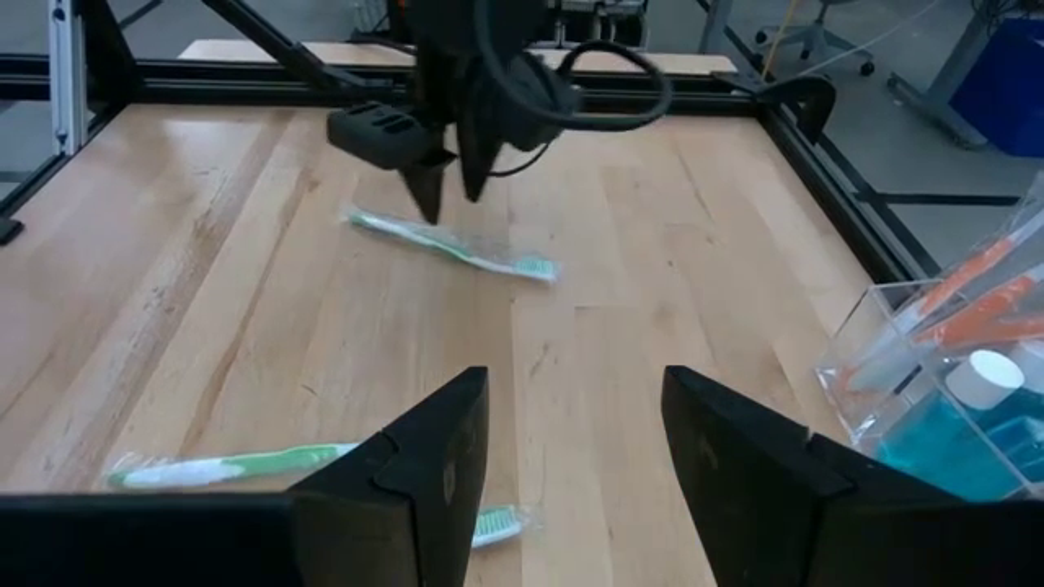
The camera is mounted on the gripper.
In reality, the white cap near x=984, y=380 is 2.9 centimeters wide.
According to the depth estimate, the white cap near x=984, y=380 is 24.7 centimeters from the camera.
